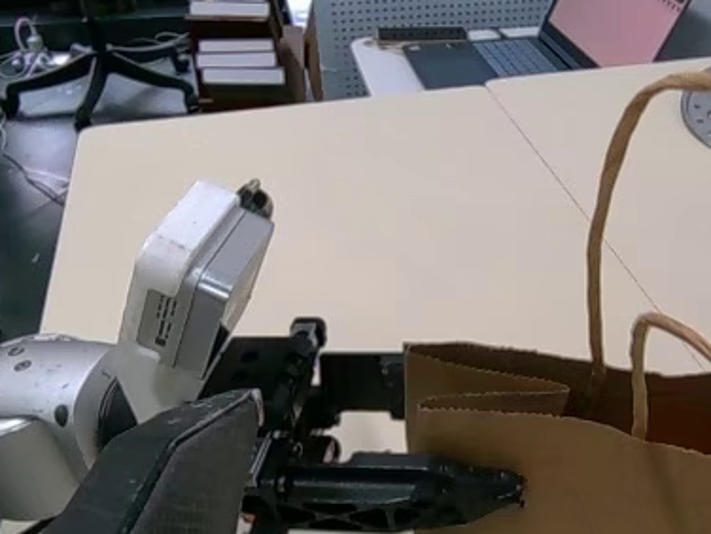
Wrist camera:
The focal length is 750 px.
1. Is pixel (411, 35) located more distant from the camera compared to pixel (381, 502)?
yes
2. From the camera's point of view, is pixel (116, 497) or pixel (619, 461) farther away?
pixel (619, 461)
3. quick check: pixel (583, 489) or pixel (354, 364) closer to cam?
pixel (583, 489)
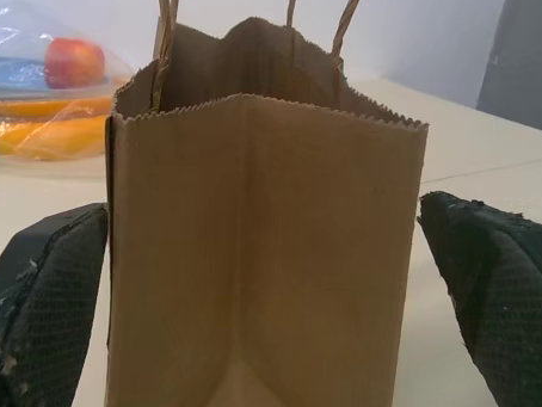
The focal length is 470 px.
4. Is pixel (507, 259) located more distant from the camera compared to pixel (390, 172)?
no
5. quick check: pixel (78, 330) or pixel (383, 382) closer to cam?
pixel (78, 330)
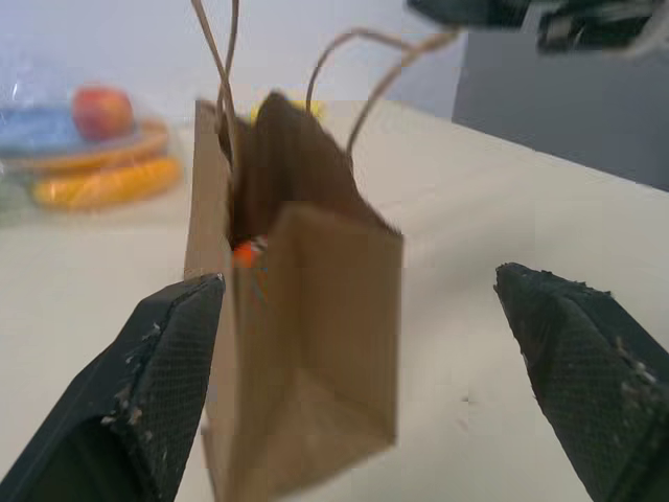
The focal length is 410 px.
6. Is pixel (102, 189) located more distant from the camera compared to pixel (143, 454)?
yes
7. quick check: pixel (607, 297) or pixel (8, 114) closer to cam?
pixel (607, 297)
